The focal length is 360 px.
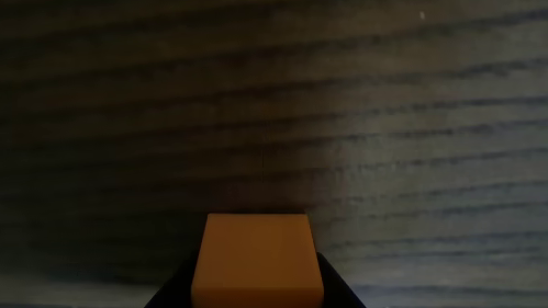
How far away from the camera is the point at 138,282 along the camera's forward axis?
3.81 inches

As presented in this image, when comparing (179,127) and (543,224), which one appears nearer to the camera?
(179,127)

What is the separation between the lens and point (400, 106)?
83mm

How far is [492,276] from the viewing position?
0.107m

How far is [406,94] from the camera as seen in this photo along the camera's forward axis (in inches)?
3.23

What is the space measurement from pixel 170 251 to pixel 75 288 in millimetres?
31

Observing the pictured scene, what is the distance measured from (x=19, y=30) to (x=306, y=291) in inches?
3.09

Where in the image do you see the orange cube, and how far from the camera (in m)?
(257, 262), 0.074 m

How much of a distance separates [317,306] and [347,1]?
0.201 ft

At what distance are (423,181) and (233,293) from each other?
0.179 ft

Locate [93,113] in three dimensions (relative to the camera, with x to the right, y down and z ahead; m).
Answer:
(-0.041, -0.009, 0.077)

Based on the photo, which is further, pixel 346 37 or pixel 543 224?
pixel 543 224

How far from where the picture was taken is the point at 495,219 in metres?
0.098

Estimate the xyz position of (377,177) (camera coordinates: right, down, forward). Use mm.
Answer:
(25, 6, 90)

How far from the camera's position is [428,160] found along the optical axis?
8.9 cm

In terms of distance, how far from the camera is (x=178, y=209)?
89 millimetres

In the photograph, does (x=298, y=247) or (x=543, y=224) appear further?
(x=543, y=224)

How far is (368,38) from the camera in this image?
0.251 feet
